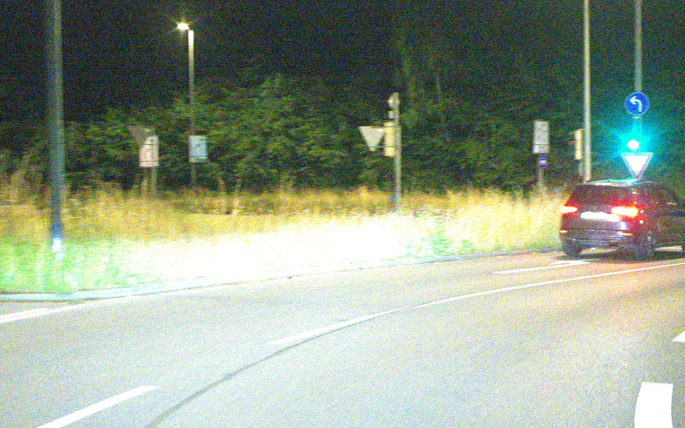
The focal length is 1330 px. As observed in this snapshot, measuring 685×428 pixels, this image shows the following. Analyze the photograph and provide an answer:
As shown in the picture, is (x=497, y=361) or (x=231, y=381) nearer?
(x=231, y=381)

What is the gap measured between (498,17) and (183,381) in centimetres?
6077

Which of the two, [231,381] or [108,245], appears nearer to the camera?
[231,381]

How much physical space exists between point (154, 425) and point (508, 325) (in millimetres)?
6876

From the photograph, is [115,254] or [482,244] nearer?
[115,254]

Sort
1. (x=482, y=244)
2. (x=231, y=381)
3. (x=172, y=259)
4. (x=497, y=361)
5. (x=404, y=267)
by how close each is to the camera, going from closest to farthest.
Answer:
(x=231, y=381) → (x=497, y=361) → (x=172, y=259) → (x=404, y=267) → (x=482, y=244)

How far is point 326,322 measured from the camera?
14417 mm

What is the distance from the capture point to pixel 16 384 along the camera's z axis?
963cm

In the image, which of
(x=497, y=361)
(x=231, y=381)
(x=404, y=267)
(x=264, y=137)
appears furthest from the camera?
(x=264, y=137)

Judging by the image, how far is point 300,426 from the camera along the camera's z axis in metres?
8.46

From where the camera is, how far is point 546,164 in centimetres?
6600

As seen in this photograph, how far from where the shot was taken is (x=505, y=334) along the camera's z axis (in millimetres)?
13791

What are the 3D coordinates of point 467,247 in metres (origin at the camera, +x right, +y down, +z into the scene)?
(2.37, 0.64, 25.19)

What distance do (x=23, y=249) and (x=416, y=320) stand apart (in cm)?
494

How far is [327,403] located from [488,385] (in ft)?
5.44

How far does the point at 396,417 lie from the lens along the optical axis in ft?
28.9

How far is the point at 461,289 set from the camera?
18821mm

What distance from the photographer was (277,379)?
10298 mm

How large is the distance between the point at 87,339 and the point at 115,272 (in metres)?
3.97

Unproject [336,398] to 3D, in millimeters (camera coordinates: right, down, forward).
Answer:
(-44, 1320, 9560)

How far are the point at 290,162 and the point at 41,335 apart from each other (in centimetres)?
6218

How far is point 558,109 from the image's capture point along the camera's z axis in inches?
2631

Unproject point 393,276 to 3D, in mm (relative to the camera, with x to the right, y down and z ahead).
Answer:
(807, 981, 20910)
